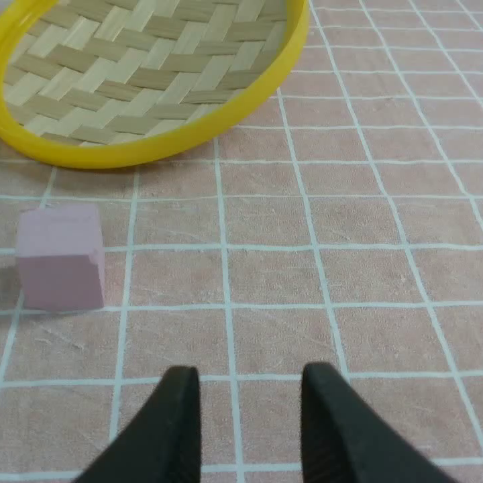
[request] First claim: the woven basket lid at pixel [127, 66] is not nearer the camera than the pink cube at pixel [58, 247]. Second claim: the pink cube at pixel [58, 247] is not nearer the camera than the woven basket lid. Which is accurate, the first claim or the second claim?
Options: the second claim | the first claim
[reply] the first claim
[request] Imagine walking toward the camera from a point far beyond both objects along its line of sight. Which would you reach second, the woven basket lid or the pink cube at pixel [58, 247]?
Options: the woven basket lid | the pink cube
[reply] the pink cube
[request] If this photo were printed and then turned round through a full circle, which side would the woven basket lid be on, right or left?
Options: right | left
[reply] left
